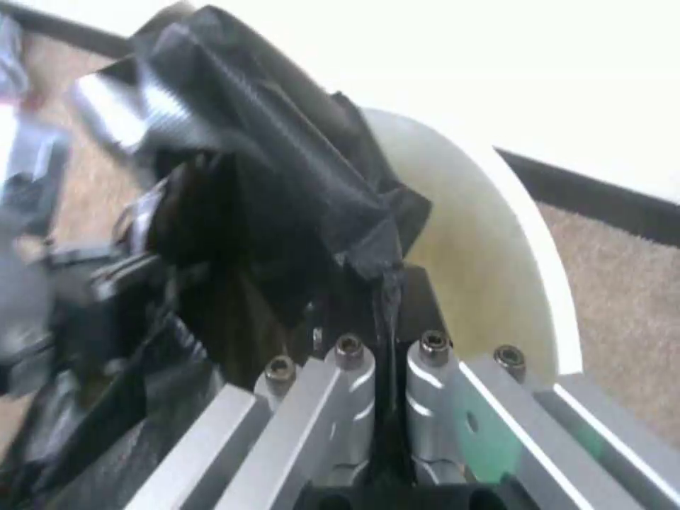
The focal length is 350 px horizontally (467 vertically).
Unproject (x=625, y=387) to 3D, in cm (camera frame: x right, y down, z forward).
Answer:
(34.8, 12.1, 42.0)

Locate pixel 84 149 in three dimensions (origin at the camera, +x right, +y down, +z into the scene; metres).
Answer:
(-0.528, -0.165, 0.700)

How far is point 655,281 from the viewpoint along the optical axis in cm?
45.2

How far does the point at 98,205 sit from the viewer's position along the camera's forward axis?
2.129 ft

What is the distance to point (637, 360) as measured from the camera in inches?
16.82

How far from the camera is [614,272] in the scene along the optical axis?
46.4 cm

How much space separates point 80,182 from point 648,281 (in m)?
0.959

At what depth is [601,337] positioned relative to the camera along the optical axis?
1.447 feet

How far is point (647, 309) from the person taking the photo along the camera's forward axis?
0.444 meters

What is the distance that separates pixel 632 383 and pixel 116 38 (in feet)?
3.303

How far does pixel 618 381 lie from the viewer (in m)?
0.423

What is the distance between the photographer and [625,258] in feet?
1.530

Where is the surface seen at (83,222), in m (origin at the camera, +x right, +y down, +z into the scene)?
(-0.481, -0.047, 0.637)

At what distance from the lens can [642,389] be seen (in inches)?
16.39
